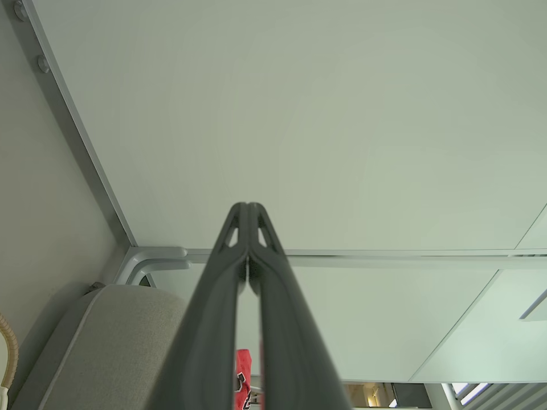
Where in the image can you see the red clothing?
[243,376]

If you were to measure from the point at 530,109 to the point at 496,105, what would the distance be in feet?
0.258

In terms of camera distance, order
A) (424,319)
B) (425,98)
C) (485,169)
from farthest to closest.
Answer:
1. (424,319)
2. (485,169)
3. (425,98)

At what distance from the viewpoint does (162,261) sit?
887 millimetres

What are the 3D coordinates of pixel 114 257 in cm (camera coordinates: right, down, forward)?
(-55.0, 18.3, 89.0)

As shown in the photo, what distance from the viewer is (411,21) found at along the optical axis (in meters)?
0.535

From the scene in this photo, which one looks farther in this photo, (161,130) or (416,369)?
(416,369)

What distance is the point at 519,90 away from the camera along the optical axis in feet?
2.003

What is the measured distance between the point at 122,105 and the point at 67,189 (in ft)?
0.974

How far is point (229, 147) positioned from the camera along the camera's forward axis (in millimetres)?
674

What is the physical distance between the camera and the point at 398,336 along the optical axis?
1.151 metres

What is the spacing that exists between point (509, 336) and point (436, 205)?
804 millimetres

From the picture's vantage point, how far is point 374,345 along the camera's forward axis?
3.959 ft

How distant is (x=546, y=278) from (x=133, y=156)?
1.322m

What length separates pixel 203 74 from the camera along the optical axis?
571 millimetres

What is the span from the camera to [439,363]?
126.7 centimetres

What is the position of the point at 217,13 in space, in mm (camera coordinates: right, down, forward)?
(-103, -358, 511)
